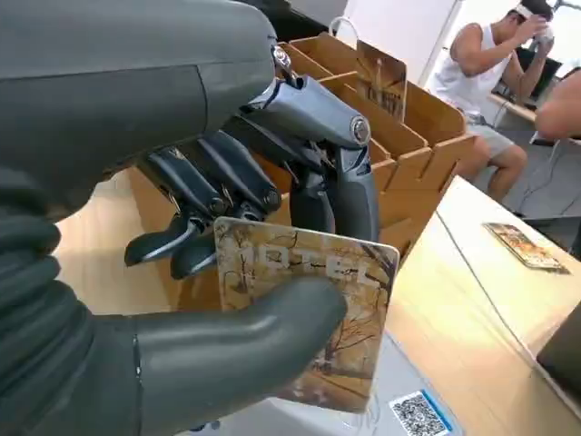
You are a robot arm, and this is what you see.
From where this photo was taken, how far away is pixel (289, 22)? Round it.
Somewhere near 0.66 metres.
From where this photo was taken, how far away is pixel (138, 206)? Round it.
Somewhere near 0.29 metres.
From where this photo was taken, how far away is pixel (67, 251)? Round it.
Somewhere near 0.24 metres.
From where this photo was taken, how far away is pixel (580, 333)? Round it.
Somewhere near 0.20 metres.
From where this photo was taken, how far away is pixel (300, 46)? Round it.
Somewhere near 0.34 metres.
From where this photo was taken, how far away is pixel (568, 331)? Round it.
Somewhere near 0.21 metres.
